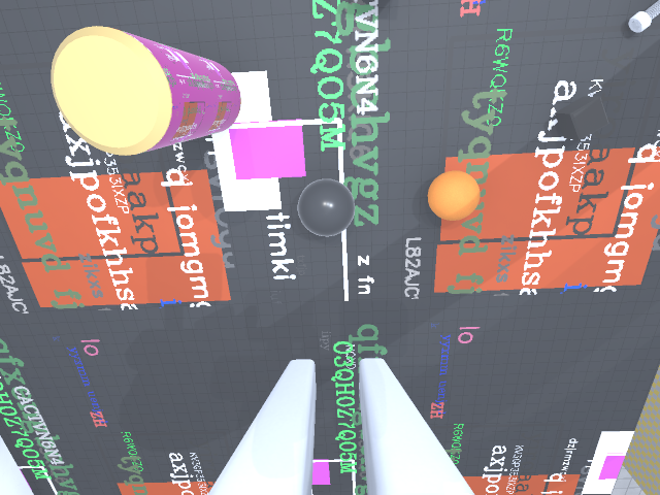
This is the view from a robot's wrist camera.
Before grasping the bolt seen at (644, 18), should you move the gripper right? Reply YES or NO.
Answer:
YES
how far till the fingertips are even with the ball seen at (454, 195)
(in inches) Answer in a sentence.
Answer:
The gripper's remaining advance to be level with the ball seen at (454, 195) is 7.0 inches.
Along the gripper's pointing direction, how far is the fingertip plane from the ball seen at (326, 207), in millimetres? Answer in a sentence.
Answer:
In the gripper's forward direction, the gap from the tips to the ball seen at (326, 207) measures 171 millimetres.
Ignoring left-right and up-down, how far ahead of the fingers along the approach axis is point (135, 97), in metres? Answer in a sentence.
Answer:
Only counting the approach direction, point (135, 97) is forward of the fingertip plane by 0.082 metres.
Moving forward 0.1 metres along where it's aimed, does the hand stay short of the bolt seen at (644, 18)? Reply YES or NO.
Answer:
YES
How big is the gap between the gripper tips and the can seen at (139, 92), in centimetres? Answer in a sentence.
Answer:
Right now, the can seen at (139, 92) is 14.4 centimetres from the gripper tips.
